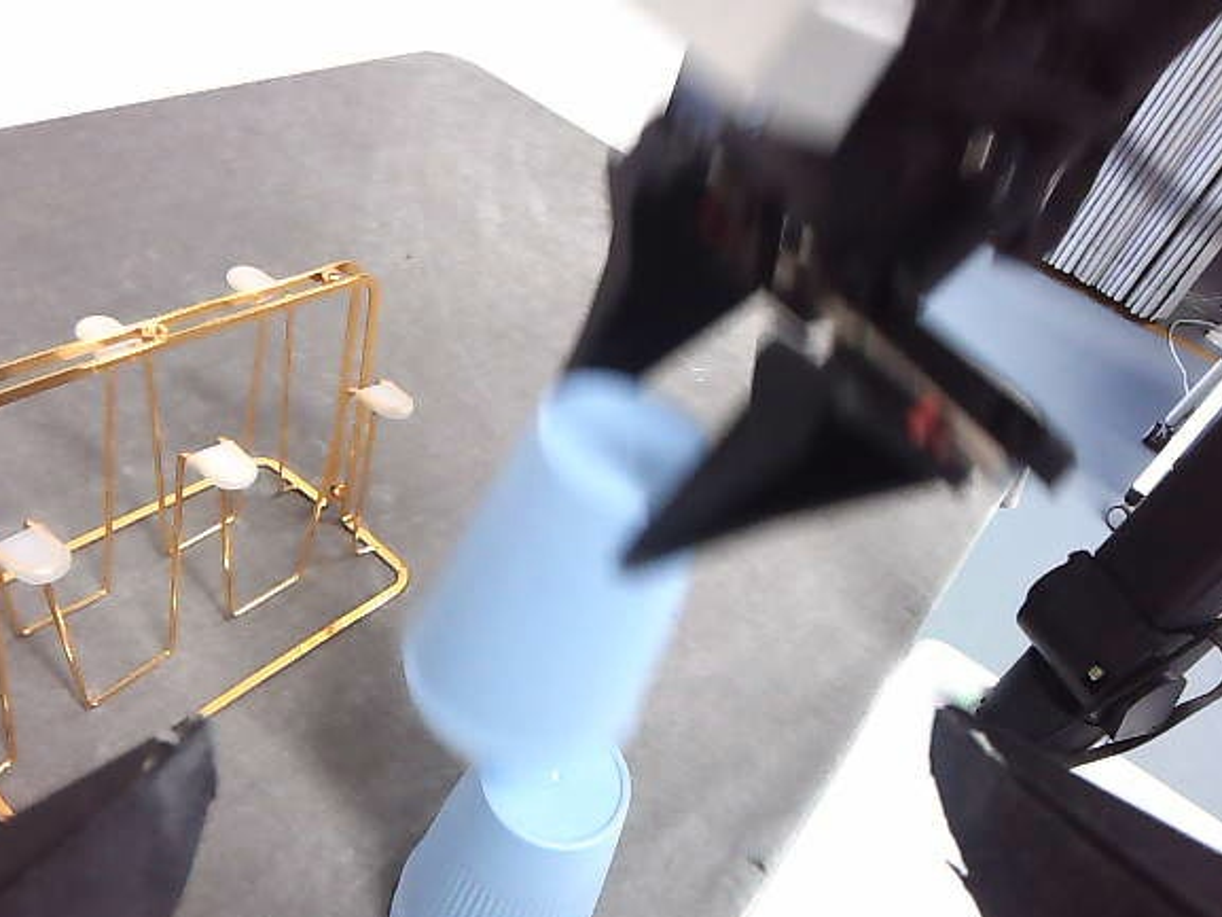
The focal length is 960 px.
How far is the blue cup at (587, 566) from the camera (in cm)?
29.0
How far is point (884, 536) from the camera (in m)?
0.715
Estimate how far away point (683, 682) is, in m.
0.561
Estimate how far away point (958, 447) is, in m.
0.205
